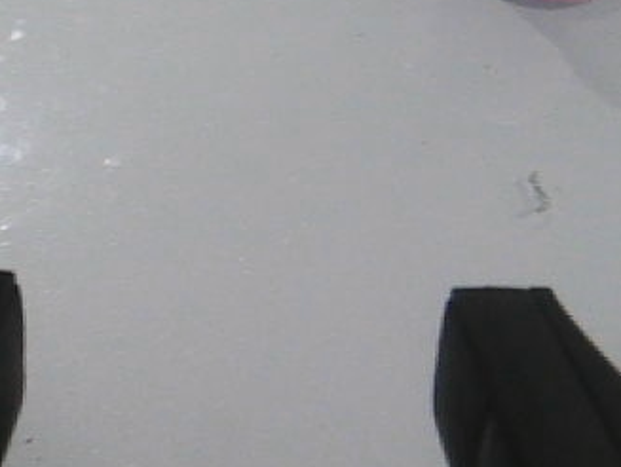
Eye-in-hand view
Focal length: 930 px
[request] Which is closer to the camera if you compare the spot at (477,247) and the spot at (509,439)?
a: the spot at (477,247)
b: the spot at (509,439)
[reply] b: the spot at (509,439)
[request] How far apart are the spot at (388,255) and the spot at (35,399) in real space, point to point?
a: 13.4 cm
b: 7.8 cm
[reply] a: 13.4 cm
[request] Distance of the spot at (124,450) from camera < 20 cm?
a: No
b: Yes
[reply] a: No
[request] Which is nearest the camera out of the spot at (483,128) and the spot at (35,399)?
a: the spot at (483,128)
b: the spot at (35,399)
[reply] b: the spot at (35,399)
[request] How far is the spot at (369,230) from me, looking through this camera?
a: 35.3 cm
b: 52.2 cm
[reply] a: 35.3 cm
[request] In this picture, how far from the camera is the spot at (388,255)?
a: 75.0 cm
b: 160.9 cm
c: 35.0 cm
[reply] c: 35.0 cm
